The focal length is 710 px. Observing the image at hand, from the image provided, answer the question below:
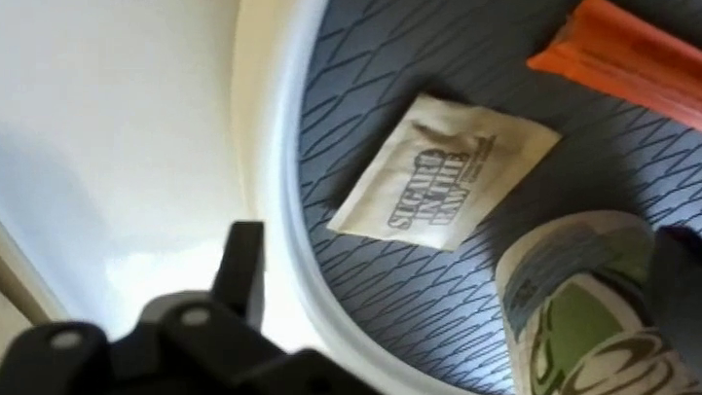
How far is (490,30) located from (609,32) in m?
0.031

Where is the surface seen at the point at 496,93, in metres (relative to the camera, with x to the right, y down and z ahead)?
(0.041, -0.029, 0.202)

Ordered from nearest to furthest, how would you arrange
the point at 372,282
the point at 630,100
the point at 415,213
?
the point at 630,100 → the point at 415,213 → the point at 372,282

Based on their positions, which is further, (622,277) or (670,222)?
(670,222)

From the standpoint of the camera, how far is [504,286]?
258 mm

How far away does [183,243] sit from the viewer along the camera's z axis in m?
0.280

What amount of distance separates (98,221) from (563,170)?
0.546ft

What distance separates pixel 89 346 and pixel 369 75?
11.2 cm

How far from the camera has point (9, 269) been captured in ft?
0.851

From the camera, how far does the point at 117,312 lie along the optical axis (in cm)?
31.3

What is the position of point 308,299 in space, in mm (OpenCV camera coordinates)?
(-16, 37, 263)

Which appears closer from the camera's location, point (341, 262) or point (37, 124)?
point (37, 124)

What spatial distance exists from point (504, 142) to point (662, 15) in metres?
0.055

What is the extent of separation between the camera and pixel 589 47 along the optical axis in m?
0.188

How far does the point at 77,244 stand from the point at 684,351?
0.213 metres

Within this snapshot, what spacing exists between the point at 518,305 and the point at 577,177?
0.048 metres

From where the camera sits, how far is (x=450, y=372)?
1.092 ft

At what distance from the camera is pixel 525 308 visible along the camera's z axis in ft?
0.791

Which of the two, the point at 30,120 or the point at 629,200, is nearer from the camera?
the point at 30,120

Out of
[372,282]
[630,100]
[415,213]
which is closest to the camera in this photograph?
[630,100]

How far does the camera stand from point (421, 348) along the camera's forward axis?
31.3 centimetres

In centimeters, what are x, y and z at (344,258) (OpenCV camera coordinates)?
(-0.3, 2.2, 25.5)

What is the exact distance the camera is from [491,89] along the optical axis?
201 mm
